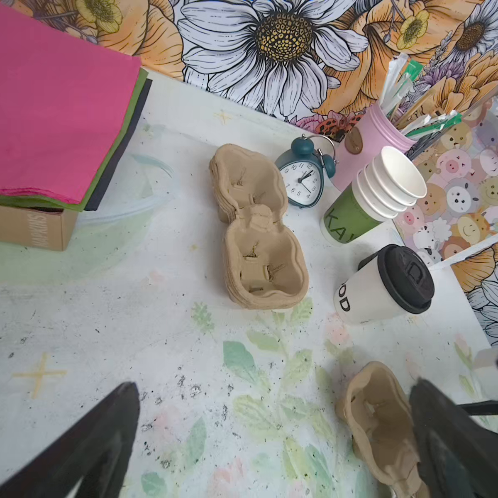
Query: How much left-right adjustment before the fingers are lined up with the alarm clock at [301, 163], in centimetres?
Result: Right by 4.4 cm.
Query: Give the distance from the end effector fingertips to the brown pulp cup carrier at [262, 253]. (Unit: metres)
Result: 0.279 m.
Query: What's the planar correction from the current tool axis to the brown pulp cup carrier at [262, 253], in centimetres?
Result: Left by 1.4 cm; down by 9.4 cm.
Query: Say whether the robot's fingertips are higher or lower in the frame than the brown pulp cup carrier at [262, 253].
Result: Lower.
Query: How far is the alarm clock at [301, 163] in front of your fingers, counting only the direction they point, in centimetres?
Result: 38.0 cm.
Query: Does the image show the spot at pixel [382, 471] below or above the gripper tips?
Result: Below.
